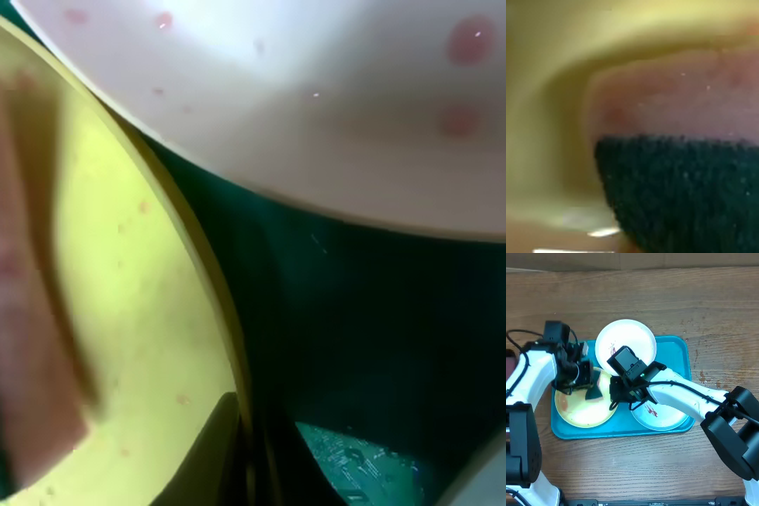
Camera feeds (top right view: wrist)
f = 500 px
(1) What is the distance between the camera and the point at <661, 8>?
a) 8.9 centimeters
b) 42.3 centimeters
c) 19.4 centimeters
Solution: a
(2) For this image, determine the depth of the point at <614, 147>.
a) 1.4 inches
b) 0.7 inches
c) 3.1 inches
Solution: c
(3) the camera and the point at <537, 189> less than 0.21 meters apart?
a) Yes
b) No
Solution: a
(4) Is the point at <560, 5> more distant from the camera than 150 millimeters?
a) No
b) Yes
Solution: a
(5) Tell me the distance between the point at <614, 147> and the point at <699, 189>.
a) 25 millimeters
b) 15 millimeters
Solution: b
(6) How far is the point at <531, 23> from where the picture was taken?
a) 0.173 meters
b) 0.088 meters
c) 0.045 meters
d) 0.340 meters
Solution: b
